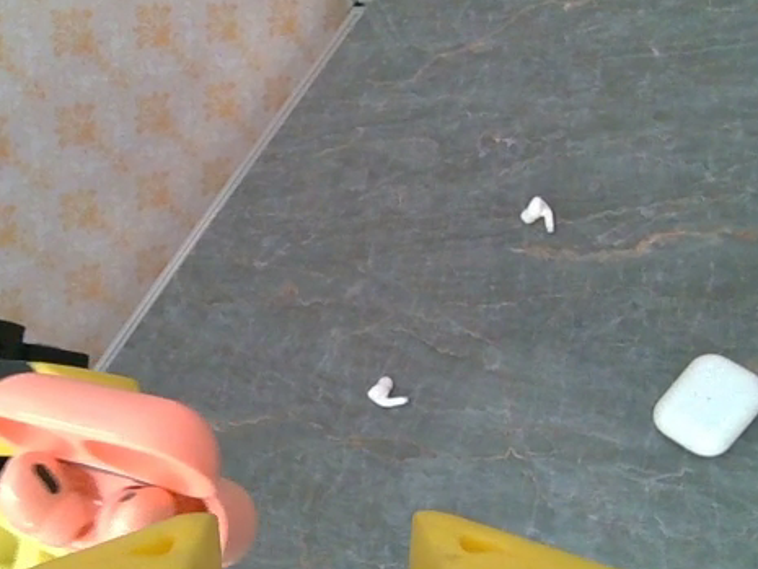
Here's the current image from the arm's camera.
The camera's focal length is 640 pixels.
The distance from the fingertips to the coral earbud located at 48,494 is 7.5 cm.
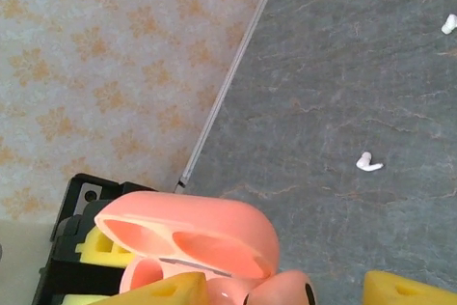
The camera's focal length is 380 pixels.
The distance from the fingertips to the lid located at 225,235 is 2.1 cm.
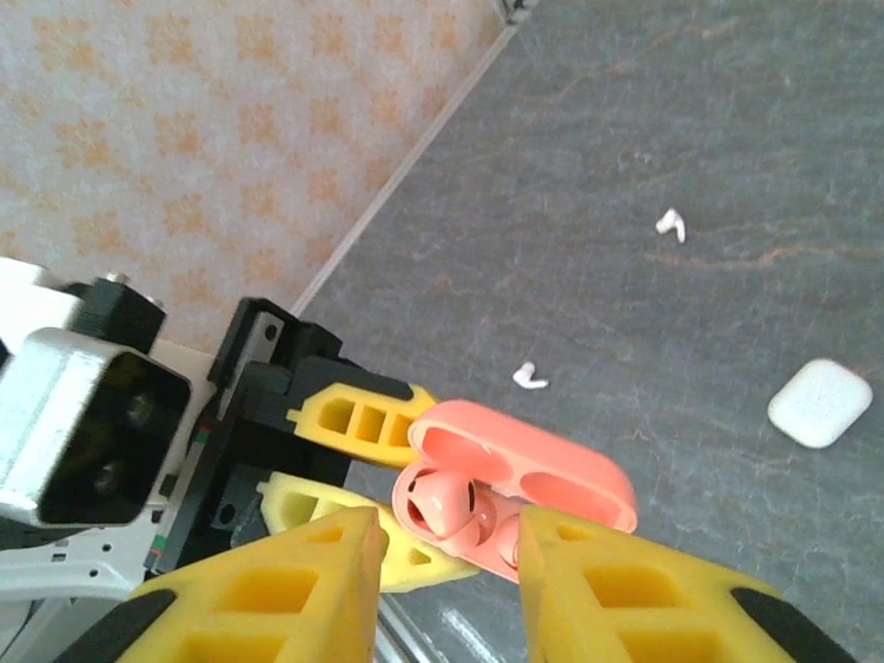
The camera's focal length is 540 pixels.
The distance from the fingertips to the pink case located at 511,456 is 4.1 cm.
